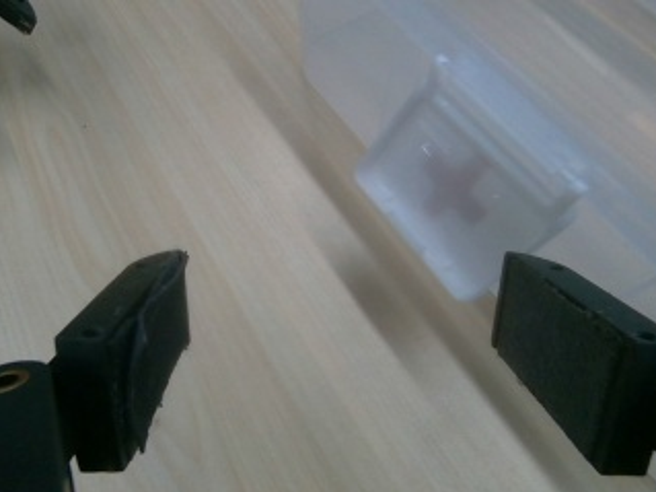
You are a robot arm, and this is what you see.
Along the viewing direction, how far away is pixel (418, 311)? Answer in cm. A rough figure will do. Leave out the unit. 22
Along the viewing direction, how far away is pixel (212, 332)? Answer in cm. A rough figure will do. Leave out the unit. 21
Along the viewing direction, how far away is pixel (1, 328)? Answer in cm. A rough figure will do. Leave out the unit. 20
